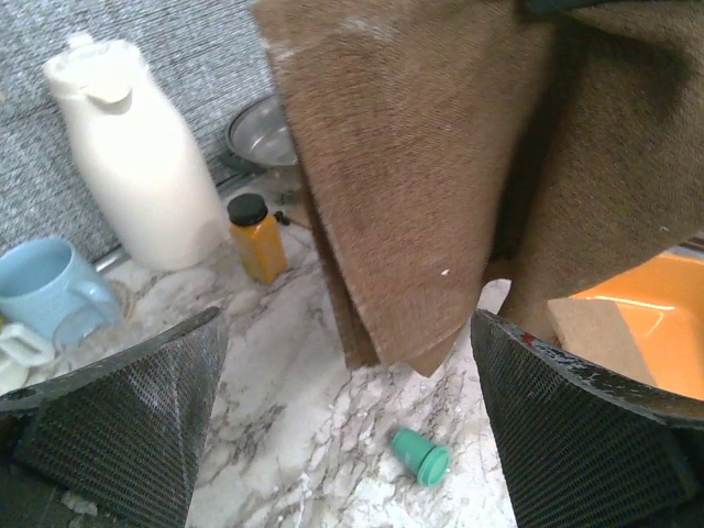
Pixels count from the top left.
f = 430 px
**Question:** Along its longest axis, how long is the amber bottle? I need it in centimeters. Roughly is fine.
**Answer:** 11

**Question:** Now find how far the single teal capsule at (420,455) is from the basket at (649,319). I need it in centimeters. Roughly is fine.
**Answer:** 30

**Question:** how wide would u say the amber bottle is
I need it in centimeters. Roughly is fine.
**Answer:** 5

